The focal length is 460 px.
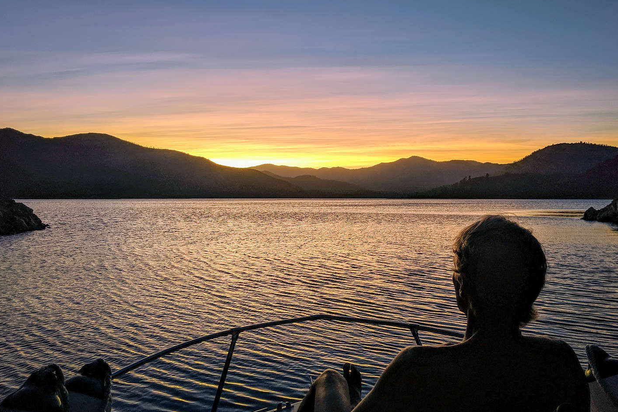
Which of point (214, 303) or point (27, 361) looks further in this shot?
point (214, 303)

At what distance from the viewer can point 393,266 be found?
30.8 m

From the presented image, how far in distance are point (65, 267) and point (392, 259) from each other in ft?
76.1

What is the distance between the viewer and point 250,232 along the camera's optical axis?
209ft

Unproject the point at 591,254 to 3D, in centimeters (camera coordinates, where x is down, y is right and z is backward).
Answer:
(389, 2261, -3678)

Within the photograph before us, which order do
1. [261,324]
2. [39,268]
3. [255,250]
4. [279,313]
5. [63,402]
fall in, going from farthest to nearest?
[255,250]
[39,268]
[279,313]
[261,324]
[63,402]

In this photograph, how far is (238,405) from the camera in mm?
10212

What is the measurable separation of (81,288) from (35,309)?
5.05 meters

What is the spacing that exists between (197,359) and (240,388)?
2495 millimetres

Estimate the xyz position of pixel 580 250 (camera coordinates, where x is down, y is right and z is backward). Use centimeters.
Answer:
(386, 2336, -3965)

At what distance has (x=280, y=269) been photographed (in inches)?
1190

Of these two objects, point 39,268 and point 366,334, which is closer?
point 366,334

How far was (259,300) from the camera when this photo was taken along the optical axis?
21.2 metres

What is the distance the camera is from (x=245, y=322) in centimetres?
1711

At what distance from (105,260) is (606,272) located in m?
34.9

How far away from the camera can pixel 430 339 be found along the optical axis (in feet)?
48.4

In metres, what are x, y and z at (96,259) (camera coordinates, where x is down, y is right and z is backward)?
(4.23, -16.65, -36.27)

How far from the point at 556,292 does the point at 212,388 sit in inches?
709

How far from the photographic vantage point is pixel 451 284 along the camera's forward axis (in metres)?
23.8

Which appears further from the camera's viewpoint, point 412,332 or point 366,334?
point 366,334

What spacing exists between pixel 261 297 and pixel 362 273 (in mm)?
8272

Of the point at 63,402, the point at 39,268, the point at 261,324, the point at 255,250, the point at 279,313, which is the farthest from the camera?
the point at 255,250

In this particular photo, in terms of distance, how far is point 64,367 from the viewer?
12457 mm
